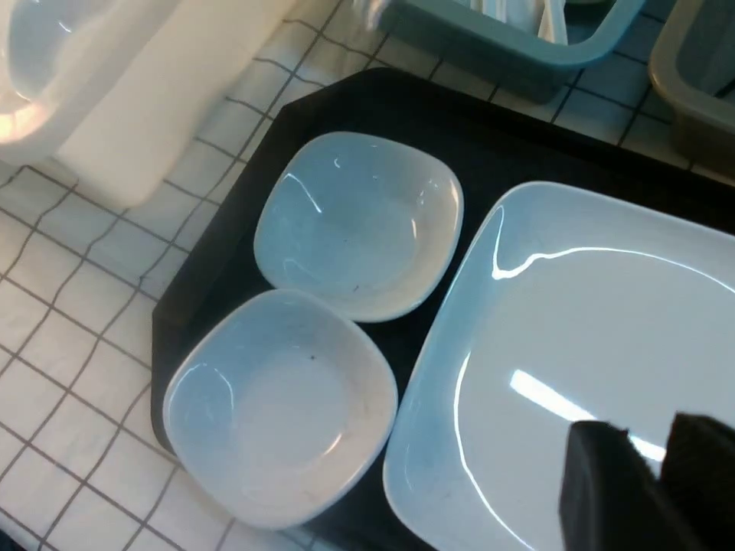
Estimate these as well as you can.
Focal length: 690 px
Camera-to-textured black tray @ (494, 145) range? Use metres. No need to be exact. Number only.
0.48
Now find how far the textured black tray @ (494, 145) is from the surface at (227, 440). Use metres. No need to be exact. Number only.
0.26
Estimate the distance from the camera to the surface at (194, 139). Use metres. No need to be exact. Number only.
0.51
